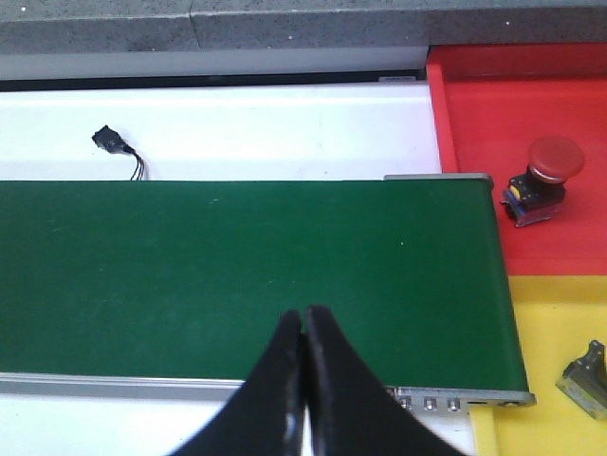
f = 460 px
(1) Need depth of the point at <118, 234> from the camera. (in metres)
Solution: 0.338 m.
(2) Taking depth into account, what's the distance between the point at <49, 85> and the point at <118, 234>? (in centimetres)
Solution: 28.9 cm.
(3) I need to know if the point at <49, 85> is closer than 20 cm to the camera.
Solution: Nope.
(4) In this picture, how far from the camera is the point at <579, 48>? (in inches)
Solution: 16.8 in.
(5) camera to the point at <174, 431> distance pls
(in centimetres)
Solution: 33.1 cm.
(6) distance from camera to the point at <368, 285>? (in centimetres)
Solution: 30.2 cm.
